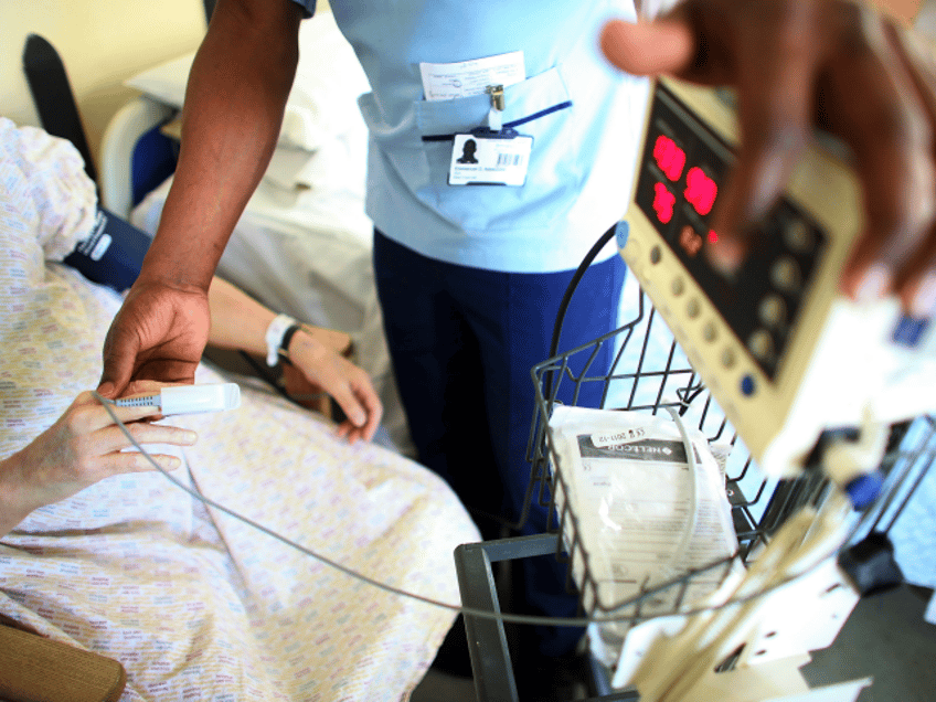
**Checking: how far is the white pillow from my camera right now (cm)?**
Its depth is about 165.8 cm.

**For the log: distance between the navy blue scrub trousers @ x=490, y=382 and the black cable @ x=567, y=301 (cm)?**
That's roughly 45.4 cm.

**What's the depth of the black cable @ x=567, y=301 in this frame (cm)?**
70.3 cm from the camera.

